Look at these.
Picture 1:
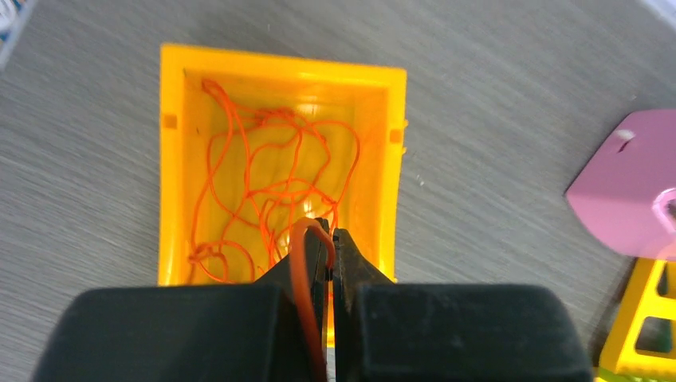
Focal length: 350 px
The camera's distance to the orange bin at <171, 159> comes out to 16.2 cm.
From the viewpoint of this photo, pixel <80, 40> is 21.5 cm away.
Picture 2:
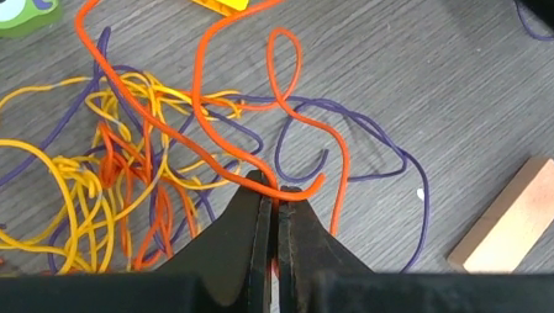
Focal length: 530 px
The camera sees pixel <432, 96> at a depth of 26.6 cm.
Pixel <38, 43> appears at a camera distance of 21.4 cm.
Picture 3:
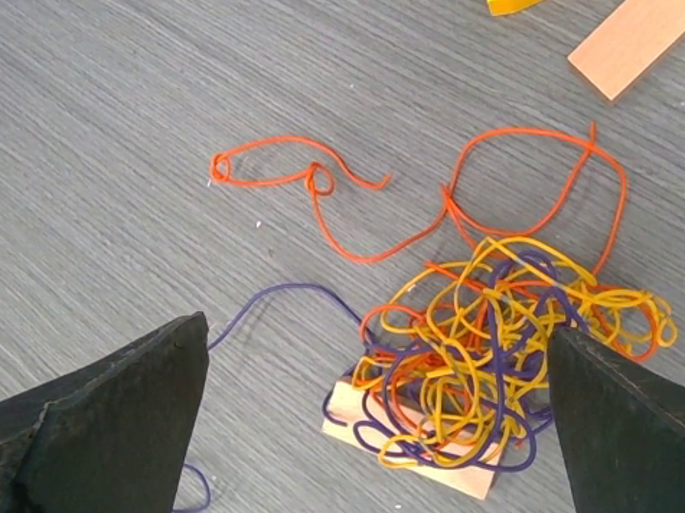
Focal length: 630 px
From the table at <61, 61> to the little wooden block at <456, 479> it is 30.1 cm.
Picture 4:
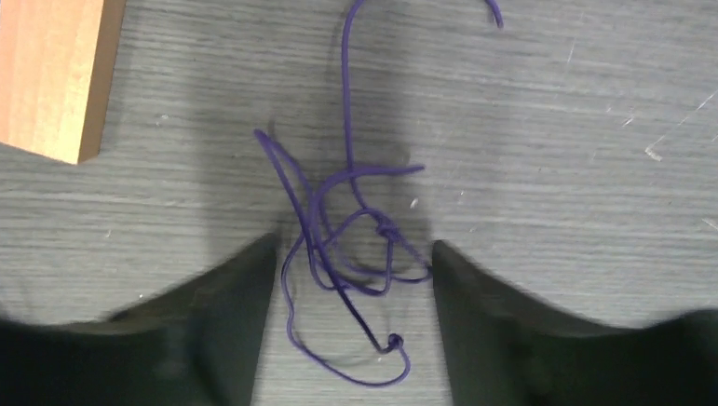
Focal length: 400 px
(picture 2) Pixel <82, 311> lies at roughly 3.3 cm from the camera.
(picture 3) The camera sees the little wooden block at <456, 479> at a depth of 25.4 cm.
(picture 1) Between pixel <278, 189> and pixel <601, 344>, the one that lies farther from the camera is pixel <601, 344>.
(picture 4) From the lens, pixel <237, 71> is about 13.2 cm away.
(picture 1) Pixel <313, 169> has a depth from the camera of 24.9 cm.
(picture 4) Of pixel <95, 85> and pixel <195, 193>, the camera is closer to pixel <95, 85>.
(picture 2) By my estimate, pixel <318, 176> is 24.2 cm from the camera.
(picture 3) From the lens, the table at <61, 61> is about 35.4 cm away.
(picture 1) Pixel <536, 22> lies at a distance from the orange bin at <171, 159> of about 29.0 cm.
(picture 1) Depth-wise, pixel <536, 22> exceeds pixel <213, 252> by 3.7 cm.
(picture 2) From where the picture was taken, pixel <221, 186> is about 23.6 cm away.
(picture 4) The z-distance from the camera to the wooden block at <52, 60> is 11.5 cm.
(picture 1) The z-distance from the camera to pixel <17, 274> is 22.3 cm.
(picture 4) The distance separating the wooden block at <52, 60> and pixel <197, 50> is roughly 4.0 cm.
